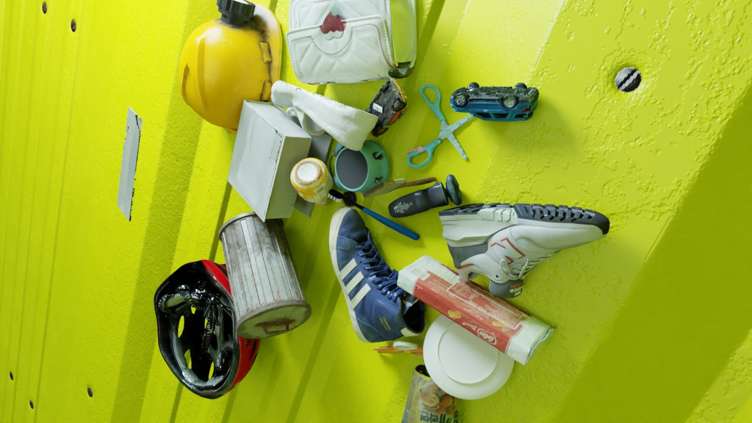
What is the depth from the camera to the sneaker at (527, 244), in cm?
73.4
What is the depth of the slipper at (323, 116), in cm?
88.5
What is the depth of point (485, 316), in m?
0.76
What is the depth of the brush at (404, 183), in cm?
78.3
